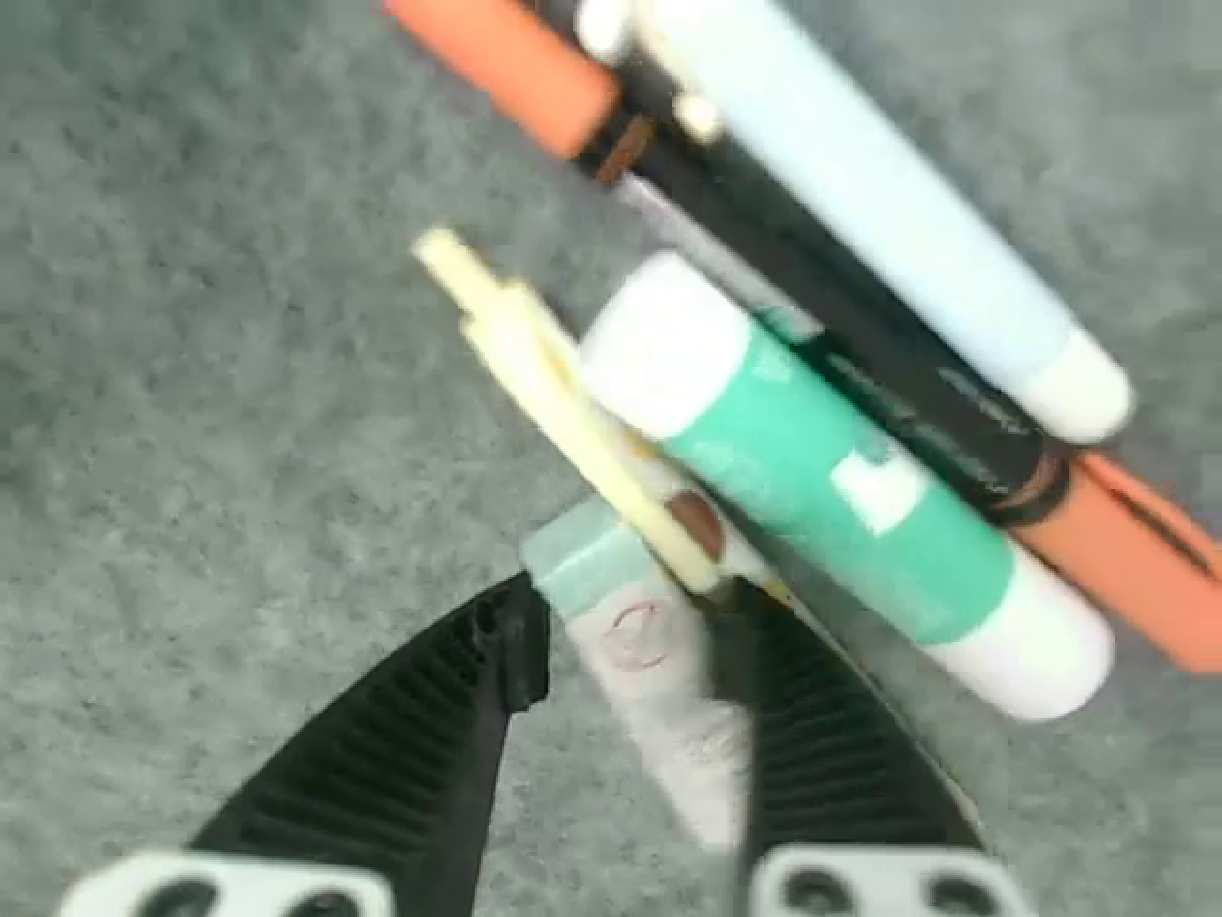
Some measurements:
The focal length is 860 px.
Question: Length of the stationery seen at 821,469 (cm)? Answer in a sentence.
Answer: Based on the photo, the length of the stationery seen at 821,469 is estimated at 7.7 cm.

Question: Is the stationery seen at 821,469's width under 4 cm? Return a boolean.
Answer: True

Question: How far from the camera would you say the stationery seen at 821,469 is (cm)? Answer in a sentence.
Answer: From the viewpoint of this photo, the stationery seen at 821,469 is 9.6 cm away.

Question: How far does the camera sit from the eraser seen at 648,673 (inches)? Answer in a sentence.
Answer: In this image, the depth of the eraser seen at 648,673 is roughly 4.6 in.

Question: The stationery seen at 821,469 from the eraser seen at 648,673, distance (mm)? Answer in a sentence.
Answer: A string stretched from the stationery seen at 821,469 to the eraser seen at 648,673 would measure 40 mm.

